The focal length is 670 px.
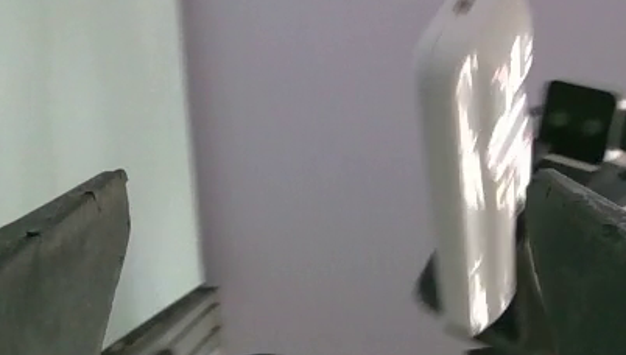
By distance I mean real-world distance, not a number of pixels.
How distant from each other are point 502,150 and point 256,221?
2.334ft

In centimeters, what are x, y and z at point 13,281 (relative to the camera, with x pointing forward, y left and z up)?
(9.8, 4.2, -1.4)

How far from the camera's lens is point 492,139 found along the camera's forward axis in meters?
0.177

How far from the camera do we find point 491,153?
0.589 feet

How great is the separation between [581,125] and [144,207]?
1.439 ft

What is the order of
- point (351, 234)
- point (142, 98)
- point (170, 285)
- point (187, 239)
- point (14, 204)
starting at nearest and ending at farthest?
point (14, 204), point (142, 98), point (170, 285), point (187, 239), point (351, 234)

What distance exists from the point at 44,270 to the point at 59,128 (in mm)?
415

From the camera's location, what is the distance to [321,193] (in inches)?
34.28

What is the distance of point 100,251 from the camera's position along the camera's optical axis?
0.438ft

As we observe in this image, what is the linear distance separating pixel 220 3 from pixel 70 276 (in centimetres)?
80.3

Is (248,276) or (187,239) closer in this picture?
(187,239)

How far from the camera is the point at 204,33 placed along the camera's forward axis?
2.887 feet

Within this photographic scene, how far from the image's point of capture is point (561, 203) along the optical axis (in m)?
0.126

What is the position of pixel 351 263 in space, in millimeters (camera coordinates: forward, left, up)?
(870, -49, -108)

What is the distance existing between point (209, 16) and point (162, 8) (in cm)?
12.4

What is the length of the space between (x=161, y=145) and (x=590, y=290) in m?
0.654

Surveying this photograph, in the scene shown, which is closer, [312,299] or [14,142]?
[14,142]

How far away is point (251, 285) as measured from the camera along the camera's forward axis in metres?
0.884

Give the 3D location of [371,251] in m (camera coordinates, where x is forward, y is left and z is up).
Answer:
(0.866, -0.075, -0.092)

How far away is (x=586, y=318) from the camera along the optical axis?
11.3 cm

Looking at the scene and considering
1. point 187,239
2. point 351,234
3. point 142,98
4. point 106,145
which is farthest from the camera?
point 351,234

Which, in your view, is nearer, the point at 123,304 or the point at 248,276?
the point at 123,304

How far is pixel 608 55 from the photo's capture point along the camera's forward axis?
32.65 inches
